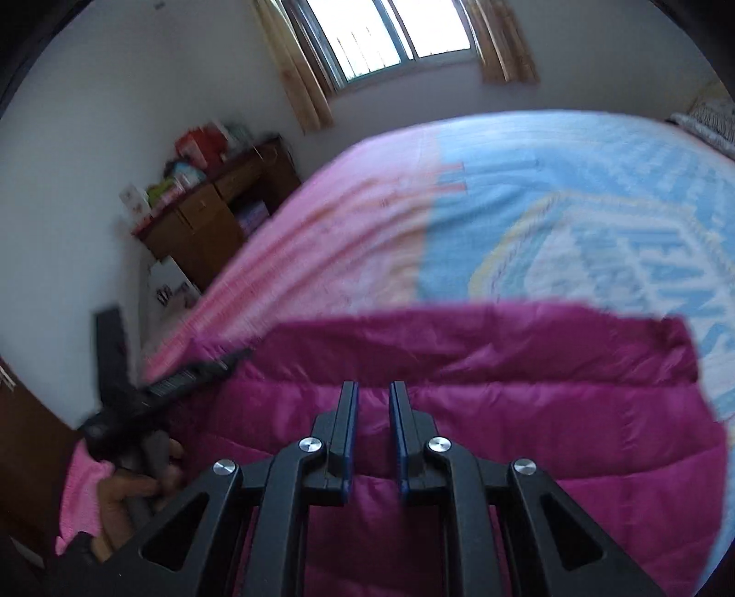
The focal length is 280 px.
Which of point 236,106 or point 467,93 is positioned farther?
point 236,106

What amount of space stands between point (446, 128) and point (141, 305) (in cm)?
185.9

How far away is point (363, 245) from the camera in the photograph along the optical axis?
34.7 centimetres

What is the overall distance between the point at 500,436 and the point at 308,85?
1951mm

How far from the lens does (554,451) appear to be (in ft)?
0.302

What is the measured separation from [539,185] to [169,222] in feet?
5.070

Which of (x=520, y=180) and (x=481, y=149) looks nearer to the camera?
(x=520, y=180)

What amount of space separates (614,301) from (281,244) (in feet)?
1.487

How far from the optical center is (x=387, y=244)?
1.094 ft

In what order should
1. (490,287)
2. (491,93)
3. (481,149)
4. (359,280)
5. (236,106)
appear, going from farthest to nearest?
(236,106) → (491,93) → (481,149) → (359,280) → (490,287)

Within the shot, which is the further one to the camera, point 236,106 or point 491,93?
point 236,106

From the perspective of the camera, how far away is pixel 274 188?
1.739 metres

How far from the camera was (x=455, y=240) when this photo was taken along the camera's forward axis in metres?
0.295

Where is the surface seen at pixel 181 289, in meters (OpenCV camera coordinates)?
(-1.128, -0.148, 1.428)

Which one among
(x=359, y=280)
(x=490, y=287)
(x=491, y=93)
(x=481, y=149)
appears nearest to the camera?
(x=490, y=287)

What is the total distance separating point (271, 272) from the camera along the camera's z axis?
1.242ft

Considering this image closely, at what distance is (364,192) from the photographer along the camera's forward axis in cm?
49.9

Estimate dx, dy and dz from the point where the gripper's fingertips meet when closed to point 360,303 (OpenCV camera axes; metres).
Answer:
(-0.011, -0.046, 0.144)

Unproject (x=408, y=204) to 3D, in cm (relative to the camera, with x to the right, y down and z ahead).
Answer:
(5.6, -16.1, 39.8)

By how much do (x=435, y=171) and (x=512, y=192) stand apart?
0.185 m

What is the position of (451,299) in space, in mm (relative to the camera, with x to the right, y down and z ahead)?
(69, -12, 235)

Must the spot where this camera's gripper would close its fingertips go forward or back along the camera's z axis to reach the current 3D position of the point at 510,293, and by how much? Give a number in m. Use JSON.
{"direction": "forward", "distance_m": 0.089}

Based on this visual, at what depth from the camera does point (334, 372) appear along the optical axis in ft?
0.602

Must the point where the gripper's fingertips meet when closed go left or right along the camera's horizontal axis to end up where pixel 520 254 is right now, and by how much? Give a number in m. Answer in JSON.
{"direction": "right", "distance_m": 0.144}

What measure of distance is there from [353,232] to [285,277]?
0.111 m

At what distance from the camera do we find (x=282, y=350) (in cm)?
20.4

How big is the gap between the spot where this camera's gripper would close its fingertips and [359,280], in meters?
0.187
